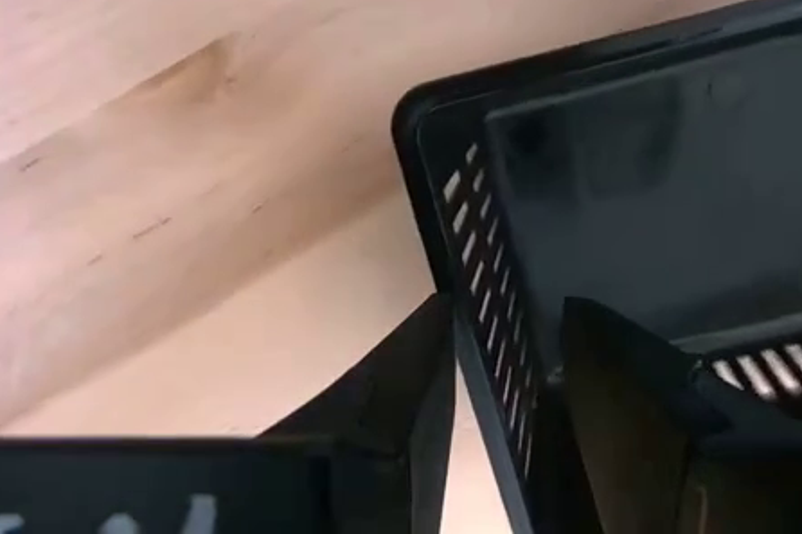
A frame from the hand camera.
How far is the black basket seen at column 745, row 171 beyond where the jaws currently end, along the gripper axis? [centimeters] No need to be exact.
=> 7 cm.
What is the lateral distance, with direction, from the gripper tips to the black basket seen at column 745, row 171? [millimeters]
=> Right by 72 mm.
